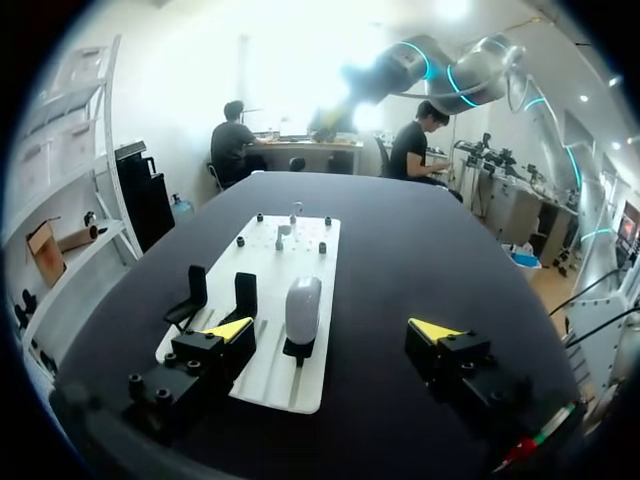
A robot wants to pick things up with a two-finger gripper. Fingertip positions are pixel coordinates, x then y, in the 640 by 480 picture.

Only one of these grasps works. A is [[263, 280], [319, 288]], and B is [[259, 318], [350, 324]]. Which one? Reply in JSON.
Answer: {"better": "B", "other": "slips"}

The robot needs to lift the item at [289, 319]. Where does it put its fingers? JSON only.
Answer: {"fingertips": [[275, 319], [331, 328]]}

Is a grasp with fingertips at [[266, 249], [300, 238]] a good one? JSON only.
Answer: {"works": true}

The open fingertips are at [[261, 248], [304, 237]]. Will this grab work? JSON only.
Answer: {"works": true}

